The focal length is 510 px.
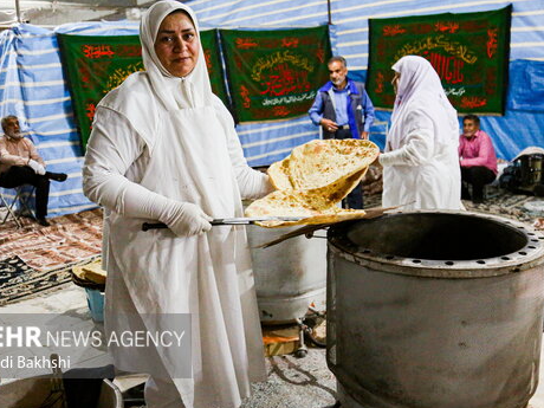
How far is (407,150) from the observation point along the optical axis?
3.53 metres

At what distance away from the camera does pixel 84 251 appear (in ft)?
18.5

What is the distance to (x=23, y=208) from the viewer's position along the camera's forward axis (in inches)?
283

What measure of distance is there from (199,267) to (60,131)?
5.68 metres

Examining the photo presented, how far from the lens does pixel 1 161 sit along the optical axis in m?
6.47

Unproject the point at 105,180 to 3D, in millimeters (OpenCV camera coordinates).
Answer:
(-585, -84, 1841)

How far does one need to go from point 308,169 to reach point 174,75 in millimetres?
825

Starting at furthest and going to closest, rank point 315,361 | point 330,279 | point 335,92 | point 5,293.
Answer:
point 335,92, point 5,293, point 315,361, point 330,279

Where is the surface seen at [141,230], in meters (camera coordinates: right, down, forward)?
(-0.49, 0.10, 1.94)

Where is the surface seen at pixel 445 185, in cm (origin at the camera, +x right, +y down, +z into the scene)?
(126, -14, 369)

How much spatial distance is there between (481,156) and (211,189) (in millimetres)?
5731

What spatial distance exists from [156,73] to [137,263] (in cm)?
72

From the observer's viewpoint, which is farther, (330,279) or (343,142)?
(343,142)

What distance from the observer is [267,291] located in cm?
319

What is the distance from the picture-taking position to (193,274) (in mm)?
2035

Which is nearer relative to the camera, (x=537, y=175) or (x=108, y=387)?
(x=108, y=387)

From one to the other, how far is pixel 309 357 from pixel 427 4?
22.3ft

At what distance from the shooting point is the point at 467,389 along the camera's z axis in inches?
67.9

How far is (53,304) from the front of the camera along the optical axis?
4229 millimetres

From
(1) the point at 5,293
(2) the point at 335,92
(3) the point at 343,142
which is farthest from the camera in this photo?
(2) the point at 335,92

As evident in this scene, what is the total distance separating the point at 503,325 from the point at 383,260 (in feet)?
1.50

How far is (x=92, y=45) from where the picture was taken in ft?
23.0
